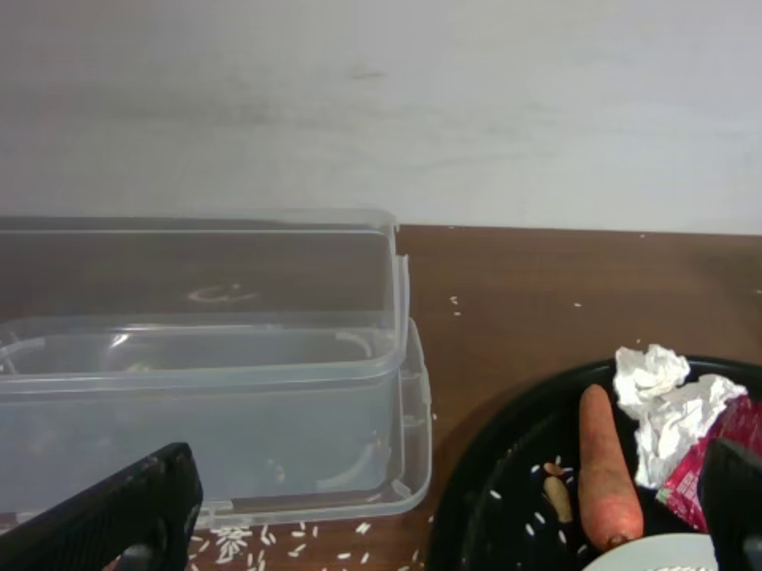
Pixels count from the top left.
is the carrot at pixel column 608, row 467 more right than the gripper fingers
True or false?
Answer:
True
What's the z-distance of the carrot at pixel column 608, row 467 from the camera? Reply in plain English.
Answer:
The carrot at pixel column 608, row 467 sits about 11 inches away.
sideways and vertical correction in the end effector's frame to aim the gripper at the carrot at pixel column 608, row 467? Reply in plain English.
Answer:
Shift 3 inches to the right and 6 inches down.
